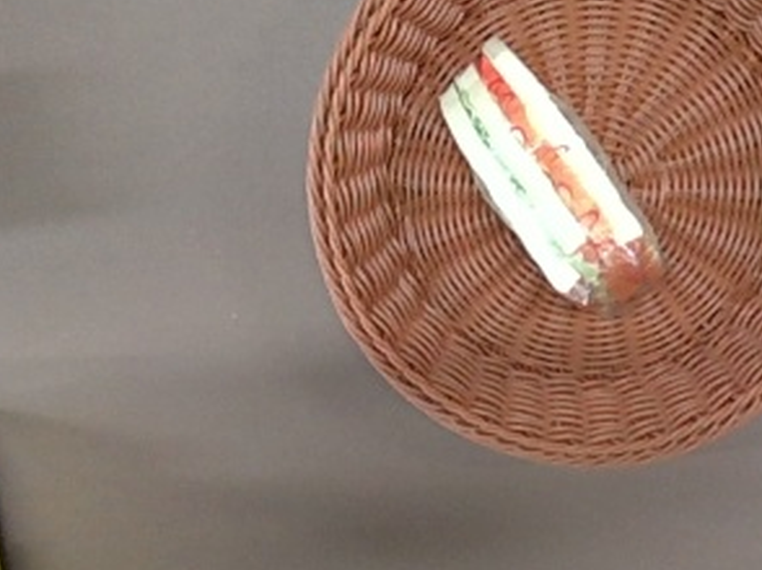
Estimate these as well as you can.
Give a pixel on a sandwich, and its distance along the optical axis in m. (550, 177), 0.46 metres
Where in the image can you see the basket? (434, 338)
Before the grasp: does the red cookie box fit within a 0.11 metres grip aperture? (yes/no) No red cookie box visible
